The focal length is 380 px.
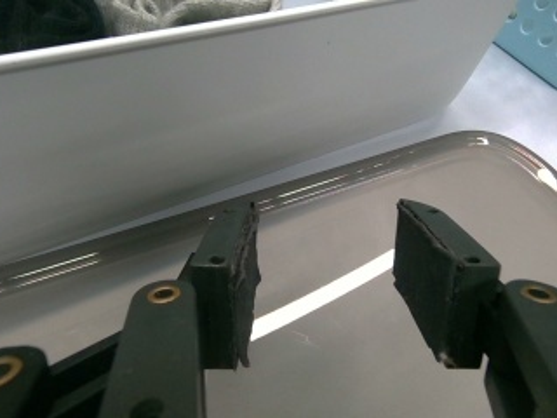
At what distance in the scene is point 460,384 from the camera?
125 mm

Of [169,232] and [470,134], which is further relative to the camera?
[470,134]

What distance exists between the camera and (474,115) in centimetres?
21.4

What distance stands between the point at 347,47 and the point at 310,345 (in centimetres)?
10.1

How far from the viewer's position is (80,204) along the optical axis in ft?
0.415

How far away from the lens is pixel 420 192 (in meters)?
0.173

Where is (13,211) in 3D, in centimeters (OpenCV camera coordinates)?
(-8.0, 0.1, 11.5)

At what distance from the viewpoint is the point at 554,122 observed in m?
0.217

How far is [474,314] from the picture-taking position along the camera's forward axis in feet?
0.229

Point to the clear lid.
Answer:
[441, 183]

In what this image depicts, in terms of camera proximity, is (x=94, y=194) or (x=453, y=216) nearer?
(x=94, y=194)

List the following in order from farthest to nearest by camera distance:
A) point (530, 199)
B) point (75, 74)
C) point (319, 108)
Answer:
point (530, 199)
point (319, 108)
point (75, 74)

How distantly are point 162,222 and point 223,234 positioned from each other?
74mm

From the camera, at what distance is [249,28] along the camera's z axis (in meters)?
0.102

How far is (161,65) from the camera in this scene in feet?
0.321

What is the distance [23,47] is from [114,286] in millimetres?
78

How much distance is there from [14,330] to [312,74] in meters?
0.129

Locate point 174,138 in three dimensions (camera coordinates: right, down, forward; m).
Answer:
(-0.033, -0.023, 0.122)
